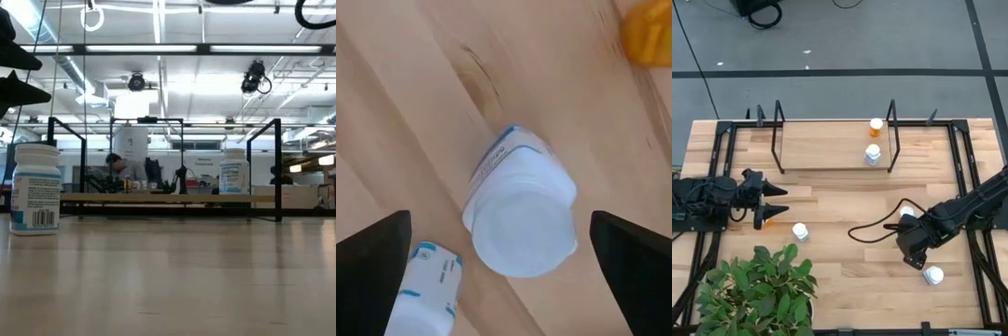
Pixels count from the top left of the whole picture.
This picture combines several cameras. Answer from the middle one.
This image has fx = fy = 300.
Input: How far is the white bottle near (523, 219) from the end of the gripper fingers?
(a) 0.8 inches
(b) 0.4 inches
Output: (b)
